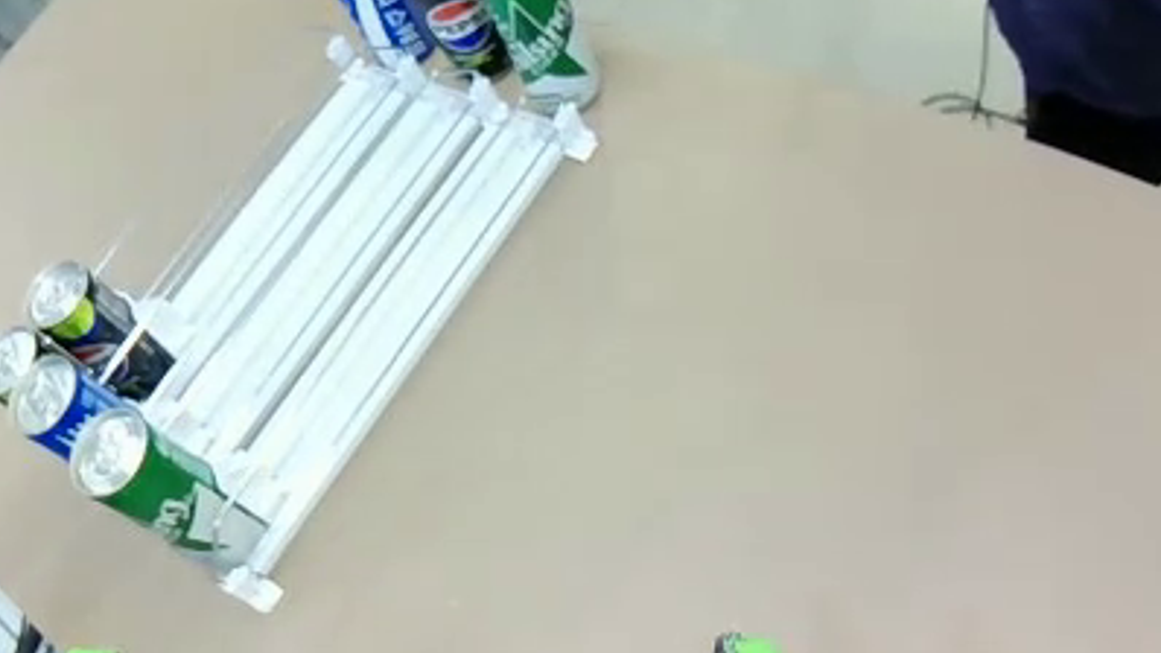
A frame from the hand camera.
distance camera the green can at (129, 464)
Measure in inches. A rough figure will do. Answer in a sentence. I'd estimate 21 inches.
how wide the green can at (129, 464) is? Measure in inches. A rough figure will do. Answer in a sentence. I'd say 2 inches.
